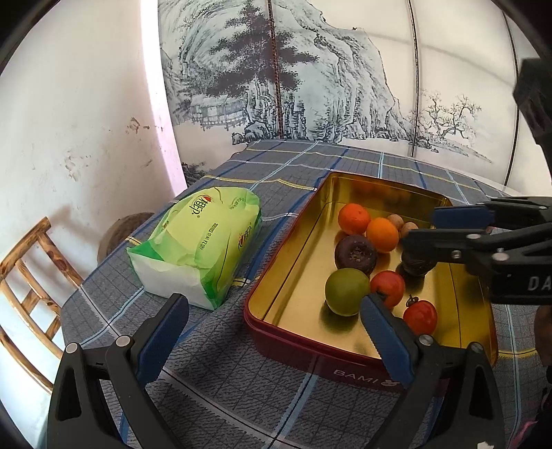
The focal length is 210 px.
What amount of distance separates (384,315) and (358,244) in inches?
4.17

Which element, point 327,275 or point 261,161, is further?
point 261,161

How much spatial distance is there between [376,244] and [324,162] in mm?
316

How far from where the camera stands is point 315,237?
9.59 inches

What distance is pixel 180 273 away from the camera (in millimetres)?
148

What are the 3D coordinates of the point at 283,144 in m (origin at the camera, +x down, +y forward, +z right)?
(-0.279, 0.616, 0.028)

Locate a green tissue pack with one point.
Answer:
(200, 238)

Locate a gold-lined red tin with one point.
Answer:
[293, 241]

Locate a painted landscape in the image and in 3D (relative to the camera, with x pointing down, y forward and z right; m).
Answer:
(311, 86), at (-0.502, 0.585, 0.123)

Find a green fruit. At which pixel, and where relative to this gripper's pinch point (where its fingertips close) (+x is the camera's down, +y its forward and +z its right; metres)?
(347,292), offset (0.006, 0.012, 0.052)

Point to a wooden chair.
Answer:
(31, 301)

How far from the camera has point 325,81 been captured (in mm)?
561

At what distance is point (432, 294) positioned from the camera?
16.1cm

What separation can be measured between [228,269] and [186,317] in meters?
0.075

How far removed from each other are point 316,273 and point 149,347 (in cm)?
16.4

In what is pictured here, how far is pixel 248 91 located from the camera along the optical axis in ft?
2.089

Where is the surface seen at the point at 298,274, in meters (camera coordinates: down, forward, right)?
(0.038, 0.201, 0.023)

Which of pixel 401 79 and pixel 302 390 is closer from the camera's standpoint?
pixel 302 390

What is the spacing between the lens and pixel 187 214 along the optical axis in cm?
17.5

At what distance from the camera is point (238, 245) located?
0.186 metres

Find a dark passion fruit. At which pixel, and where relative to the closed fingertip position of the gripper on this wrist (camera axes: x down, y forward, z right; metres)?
[416, 266], offset (-0.005, 0.038, 0.135)

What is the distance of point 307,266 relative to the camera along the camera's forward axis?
209 millimetres

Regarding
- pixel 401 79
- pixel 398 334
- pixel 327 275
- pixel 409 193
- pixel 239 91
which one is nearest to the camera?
pixel 398 334
